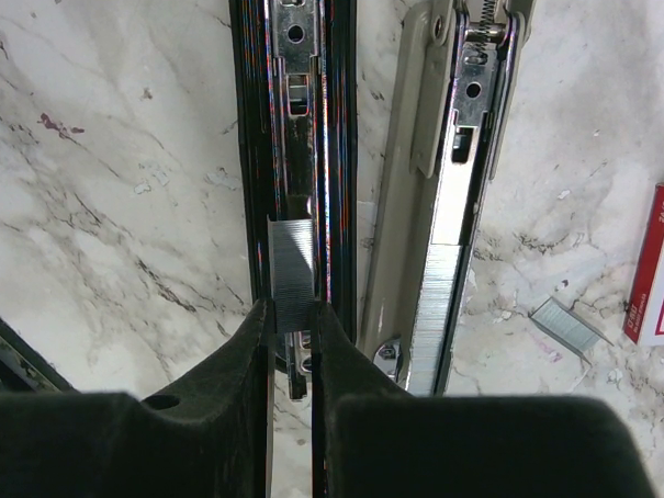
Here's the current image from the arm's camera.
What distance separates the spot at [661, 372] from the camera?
22.3 centimeters
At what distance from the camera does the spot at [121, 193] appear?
16.9 centimeters
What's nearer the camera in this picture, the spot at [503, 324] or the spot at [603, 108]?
The spot at [603, 108]
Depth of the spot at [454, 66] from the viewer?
13.0 centimeters
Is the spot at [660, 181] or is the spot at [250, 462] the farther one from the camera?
The spot at [660, 181]
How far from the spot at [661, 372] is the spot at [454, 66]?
18.5 centimeters
